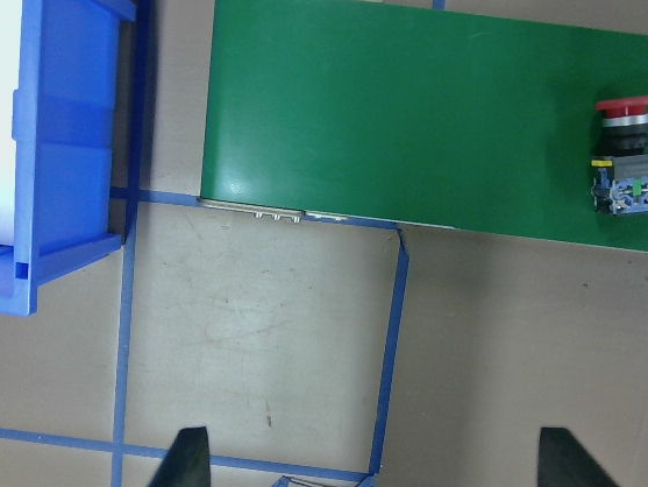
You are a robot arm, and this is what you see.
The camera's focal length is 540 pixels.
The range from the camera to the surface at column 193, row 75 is 45.5 centimetres.
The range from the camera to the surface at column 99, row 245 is 43.8 centimetres.
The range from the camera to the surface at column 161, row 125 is 46.2 centimetres.
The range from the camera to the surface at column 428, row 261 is 46.9 centimetres.
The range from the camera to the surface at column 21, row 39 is 32.0 centimetres.
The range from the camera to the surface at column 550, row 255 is 46.4 centimetres.
